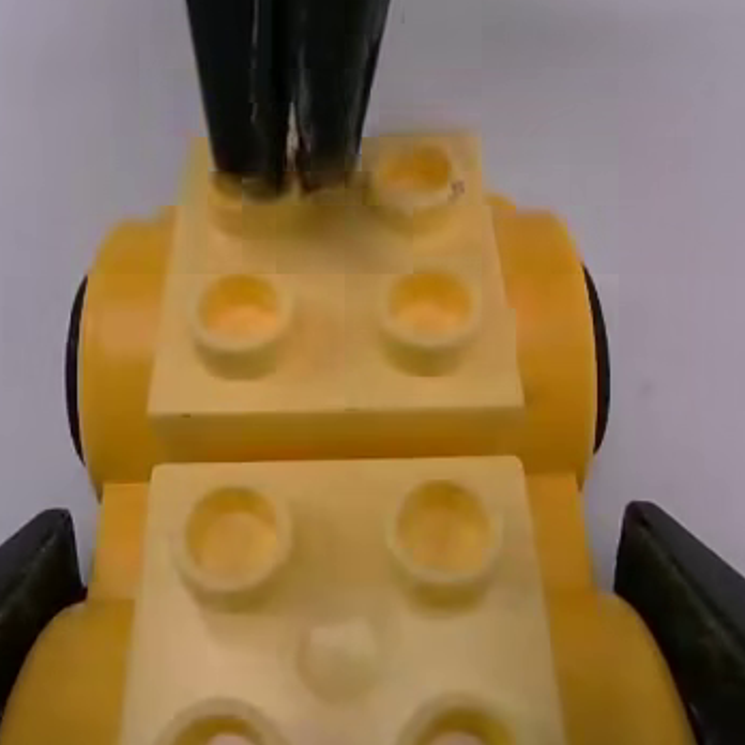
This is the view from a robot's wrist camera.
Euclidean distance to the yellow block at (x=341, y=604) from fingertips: 0.03 m
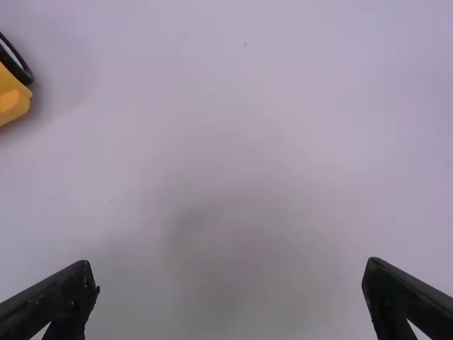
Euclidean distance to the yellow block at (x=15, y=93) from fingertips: 0.11 m
